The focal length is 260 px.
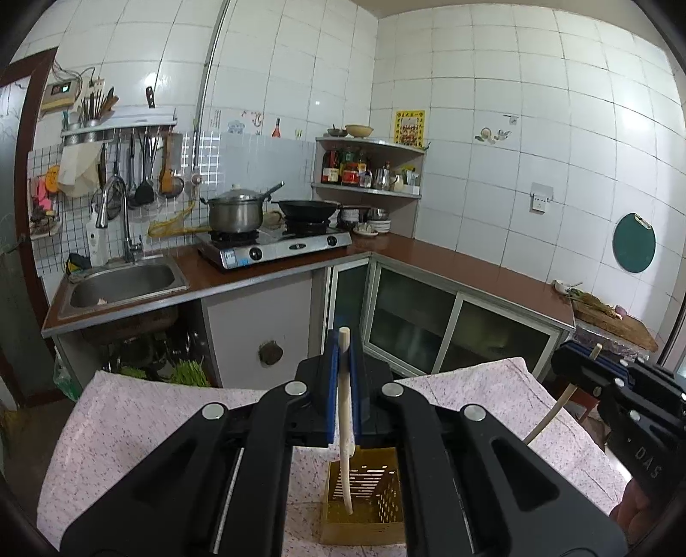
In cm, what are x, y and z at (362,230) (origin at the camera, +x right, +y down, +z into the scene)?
(13.3, -29.3, 178.2)

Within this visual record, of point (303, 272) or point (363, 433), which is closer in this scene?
point (363, 433)

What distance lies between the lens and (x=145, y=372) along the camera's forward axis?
0.910 metres

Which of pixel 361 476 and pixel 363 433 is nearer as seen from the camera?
pixel 363 433

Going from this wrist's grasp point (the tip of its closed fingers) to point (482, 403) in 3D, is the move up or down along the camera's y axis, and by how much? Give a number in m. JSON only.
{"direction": "down", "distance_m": 0.239}

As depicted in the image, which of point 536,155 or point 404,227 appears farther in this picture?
point 404,227

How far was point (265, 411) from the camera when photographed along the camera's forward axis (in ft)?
0.220

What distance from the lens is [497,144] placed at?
1295 mm

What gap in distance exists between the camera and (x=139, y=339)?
0.892m

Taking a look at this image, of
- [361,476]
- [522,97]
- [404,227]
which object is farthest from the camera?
[404,227]

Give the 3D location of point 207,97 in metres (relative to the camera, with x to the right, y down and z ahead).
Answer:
(-0.695, -0.904, 1.000)

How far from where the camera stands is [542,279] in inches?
50.41

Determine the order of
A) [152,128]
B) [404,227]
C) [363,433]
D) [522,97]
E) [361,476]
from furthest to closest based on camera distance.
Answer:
[404,227], [522,97], [152,128], [361,476], [363,433]

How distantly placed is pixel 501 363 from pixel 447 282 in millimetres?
611

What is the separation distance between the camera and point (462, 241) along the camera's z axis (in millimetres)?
1621

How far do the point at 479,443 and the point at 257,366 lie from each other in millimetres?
1263

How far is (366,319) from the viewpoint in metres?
1.557

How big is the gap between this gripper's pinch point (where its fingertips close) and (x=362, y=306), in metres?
1.430

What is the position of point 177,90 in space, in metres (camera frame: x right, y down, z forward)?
(-0.813, -0.900, 0.870)

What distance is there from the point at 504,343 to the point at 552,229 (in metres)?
0.776

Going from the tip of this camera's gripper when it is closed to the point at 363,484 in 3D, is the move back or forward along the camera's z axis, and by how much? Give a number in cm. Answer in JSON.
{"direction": "forward", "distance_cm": 11.2}

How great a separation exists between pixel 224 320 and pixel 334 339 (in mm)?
953

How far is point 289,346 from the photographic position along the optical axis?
129.7 cm

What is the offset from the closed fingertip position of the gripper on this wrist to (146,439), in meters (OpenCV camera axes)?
(-0.316, 0.234, 0.142)

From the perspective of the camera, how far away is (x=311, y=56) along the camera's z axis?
131.7 cm

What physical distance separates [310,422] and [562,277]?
172.7 centimetres

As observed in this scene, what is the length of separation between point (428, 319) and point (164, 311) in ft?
3.942
